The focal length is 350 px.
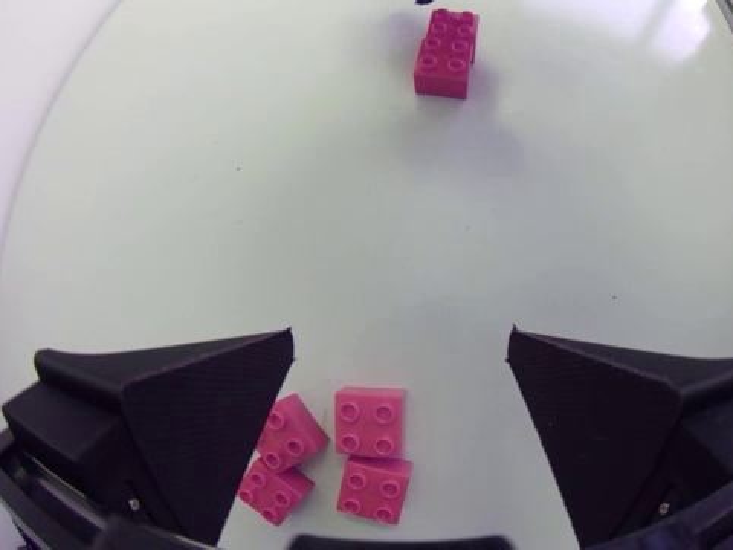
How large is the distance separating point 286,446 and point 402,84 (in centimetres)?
21.3

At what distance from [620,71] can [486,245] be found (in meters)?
0.170

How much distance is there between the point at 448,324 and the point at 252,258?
0.114 meters

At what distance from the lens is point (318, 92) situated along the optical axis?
0.202 metres

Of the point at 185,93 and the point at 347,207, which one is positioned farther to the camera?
the point at 185,93

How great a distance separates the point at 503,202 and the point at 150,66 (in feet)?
1.151

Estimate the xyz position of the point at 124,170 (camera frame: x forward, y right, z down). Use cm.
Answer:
(23.4, -20.9, -8.3)

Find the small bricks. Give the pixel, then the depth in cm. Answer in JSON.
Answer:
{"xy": [368, 423], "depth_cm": 15.0}

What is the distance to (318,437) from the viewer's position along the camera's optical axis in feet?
0.536

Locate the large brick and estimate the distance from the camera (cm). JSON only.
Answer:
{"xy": [446, 51], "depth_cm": 16.6}

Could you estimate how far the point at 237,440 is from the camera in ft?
0.260

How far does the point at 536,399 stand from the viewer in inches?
3.15

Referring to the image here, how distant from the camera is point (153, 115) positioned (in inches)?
9.30

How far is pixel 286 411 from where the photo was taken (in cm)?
16.1

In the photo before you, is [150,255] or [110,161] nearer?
[150,255]

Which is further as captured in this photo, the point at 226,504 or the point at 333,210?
the point at 333,210

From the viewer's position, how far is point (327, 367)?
176mm

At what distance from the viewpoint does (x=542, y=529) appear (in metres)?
0.138

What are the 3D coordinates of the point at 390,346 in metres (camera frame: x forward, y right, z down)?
(0.171, 0.011, 0.036)
